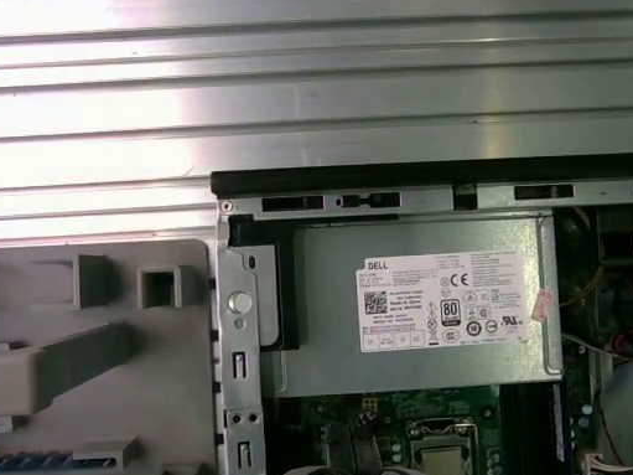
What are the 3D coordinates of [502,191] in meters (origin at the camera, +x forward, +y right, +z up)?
(0.217, 0.082, 0.020)

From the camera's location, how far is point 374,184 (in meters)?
0.214

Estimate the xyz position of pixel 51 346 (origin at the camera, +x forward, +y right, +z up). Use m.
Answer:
(0.259, -0.141, -0.058)

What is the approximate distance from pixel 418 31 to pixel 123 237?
283 mm

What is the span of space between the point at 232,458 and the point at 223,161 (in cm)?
23.9

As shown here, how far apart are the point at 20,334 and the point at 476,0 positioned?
0.441m

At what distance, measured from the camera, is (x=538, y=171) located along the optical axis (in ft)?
0.705

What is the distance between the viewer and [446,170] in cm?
21.4

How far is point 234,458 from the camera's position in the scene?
0.668ft

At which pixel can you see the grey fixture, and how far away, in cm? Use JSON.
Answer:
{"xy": [166, 371], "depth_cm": 37.0}

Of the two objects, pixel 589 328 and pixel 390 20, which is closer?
pixel 589 328

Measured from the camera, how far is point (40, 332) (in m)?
0.369

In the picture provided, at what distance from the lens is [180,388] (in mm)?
369

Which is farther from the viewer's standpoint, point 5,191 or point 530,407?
point 5,191

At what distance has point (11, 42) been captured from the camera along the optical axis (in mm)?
390

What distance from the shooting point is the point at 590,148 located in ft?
1.280

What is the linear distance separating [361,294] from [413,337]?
3.1 centimetres

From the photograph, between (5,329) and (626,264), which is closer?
(626,264)
